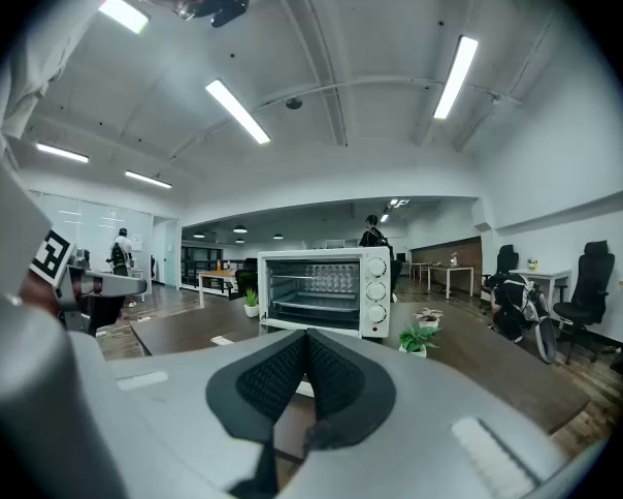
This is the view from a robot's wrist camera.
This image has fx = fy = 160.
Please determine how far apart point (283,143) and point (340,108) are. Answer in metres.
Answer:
around 1.406 metres
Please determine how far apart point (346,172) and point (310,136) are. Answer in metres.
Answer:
around 1.008 metres
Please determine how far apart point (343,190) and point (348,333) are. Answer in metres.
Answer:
around 2.887 metres
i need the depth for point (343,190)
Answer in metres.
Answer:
around 2.887 metres
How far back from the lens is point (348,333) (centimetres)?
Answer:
around 40.7 centimetres
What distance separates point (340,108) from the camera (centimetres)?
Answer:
around 196.5 centimetres
